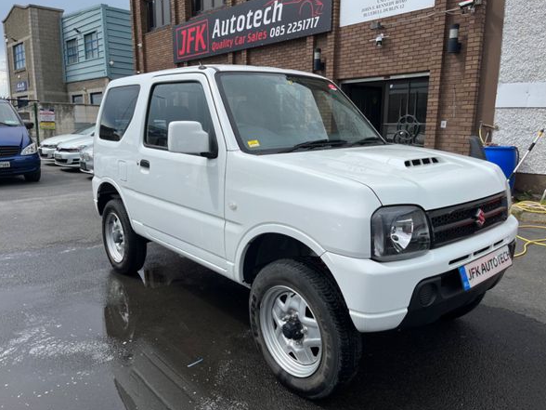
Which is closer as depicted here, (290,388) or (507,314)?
(290,388)

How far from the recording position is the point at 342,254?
2.28 m

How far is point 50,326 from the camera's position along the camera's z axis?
366 cm

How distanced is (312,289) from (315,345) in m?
0.40

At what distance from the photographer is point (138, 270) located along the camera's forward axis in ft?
15.8

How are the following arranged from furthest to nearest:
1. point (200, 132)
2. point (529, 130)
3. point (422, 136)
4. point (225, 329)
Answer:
point (422, 136) → point (529, 130) → point (225, 329) → point (200, 132)

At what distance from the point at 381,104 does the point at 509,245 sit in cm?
811

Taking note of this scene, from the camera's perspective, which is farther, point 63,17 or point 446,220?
point 63,17

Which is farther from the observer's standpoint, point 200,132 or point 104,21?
point 104,21

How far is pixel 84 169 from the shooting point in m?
11.0

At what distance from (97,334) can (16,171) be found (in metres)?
8.98

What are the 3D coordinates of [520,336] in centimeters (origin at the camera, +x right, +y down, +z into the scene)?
(190, 101, 346)

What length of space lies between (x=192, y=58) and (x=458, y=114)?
8.99 m

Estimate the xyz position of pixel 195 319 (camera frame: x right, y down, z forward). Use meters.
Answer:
(-0.65, 0.96, 3.76)

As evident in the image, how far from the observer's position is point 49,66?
90.8 ft

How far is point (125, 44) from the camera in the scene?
24.6 meters

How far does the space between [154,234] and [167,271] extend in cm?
112

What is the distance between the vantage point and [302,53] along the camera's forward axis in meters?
11.1

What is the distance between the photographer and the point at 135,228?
4.28 meters

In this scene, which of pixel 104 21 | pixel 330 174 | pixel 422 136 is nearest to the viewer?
pixel 330 174

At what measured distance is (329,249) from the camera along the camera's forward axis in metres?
2.34

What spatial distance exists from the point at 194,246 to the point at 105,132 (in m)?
1.99

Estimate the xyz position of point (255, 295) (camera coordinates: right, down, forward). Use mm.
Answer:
(-108, 567, 2835)
